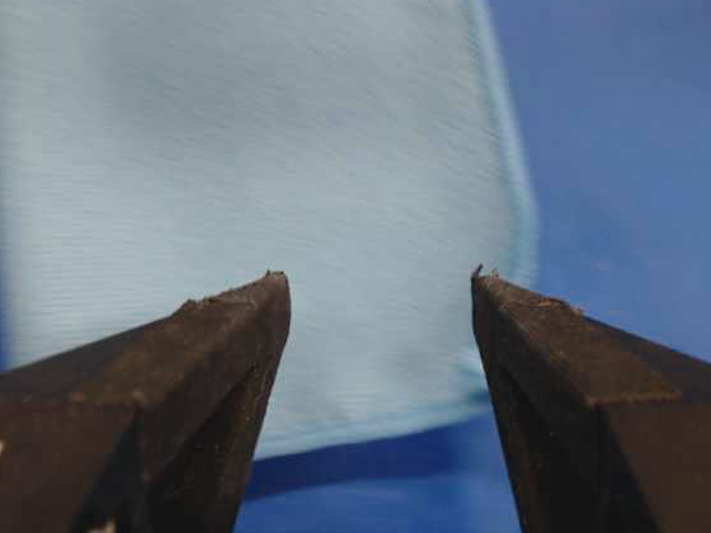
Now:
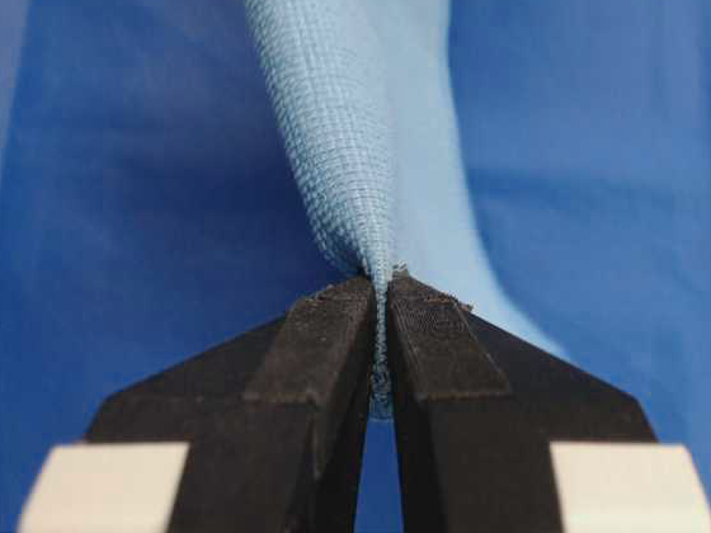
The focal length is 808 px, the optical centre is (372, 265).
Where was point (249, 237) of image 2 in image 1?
out of view
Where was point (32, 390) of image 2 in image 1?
out of view
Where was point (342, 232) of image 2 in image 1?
moved
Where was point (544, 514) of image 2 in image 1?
on the gripper
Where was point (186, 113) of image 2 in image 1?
out of view
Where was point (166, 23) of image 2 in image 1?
out of view
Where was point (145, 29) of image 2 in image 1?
out of view
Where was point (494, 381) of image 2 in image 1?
on the gripper
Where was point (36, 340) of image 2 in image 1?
out of view
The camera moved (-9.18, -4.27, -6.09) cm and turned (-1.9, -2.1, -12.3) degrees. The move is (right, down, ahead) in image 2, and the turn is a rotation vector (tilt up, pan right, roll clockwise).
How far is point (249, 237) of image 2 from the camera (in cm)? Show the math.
Same point in image 1: out of view, so can't triangulate
Depth ≈ 31.7 cm
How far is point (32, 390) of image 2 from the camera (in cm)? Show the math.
Same point in image 1: out of view, so can't triangulate
Depth ≈ 30.7 cm
